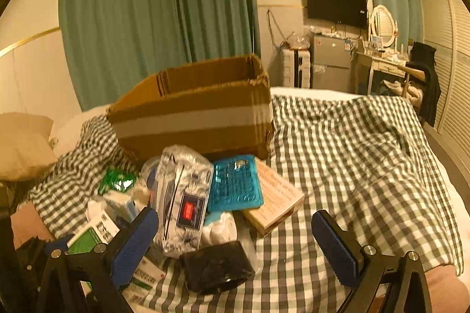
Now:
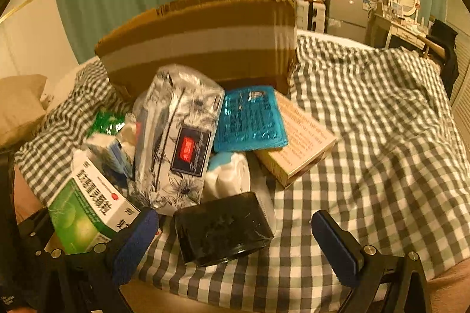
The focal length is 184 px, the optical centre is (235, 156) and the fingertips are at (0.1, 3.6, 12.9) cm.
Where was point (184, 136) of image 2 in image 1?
[186, 201]
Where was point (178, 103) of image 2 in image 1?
[180, 176]
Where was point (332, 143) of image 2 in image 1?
[302, 199]
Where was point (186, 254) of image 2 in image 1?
[189, 285]
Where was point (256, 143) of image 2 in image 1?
[239, 204]
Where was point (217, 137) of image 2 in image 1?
[210, 200]
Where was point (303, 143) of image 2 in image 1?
[276, 201]
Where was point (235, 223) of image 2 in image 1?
[225, 262]
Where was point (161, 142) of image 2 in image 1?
[169, 206]
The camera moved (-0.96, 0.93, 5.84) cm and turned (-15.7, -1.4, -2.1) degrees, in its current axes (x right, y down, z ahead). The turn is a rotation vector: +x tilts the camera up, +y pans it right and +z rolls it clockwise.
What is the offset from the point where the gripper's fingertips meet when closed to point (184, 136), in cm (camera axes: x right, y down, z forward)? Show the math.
In image 1: (186, 201)
Lens distortion: too large to triangulate
Depth ≈ 13.9 cm
Right of the camera ≈ -4.0 cm
Down from the camera ≈ -1.6 cm
From the fingertips = (right, down, depth) − fingertips = (-4.0, -1.6, 13.9) − (0.1, 3.6, 12.9) = (-4.1, -5.2, 1.0) cm
Between the fingers? no
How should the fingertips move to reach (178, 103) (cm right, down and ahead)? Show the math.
In image 1: (180, 176)
Lens distortion: too large to triangulate
Depth ≈ 13.7 cm
Right of the camera ≈ -4.5 cm
Down from the camera ≈ -4.2 cm
From the fingertips = (right, down, depth) − fingertips = (-4.5, -4.2, 13.7) − (0.1, 3.6, 12.9) = (-4.6, -7.8, 0.8) cm
Between the fingers? no
